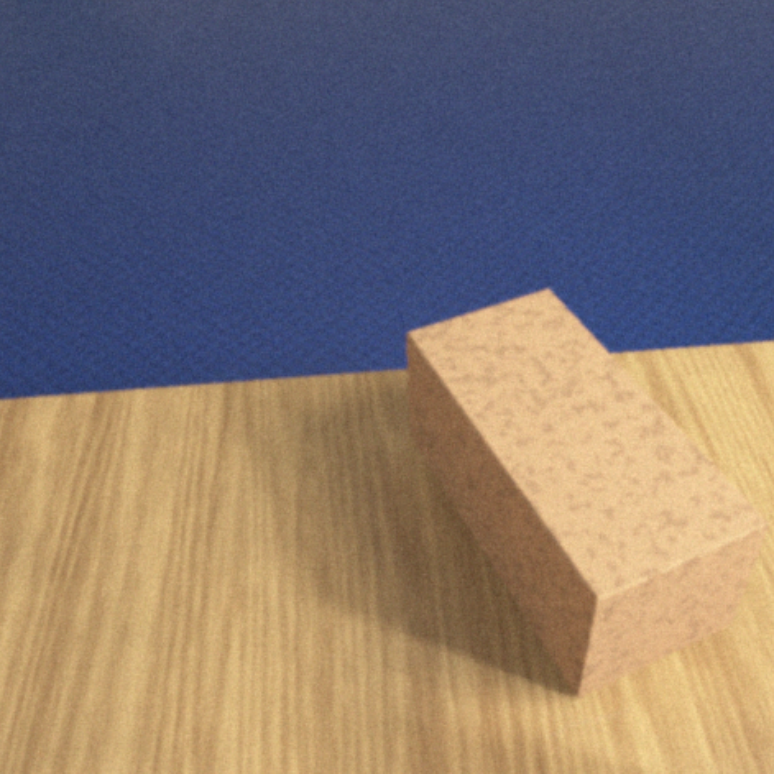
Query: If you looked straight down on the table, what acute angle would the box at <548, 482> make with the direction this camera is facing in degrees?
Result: 21
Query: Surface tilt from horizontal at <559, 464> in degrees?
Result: 0
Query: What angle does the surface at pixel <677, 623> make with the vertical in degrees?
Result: 0
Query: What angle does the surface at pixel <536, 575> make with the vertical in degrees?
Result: 0
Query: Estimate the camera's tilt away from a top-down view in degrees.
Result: 47
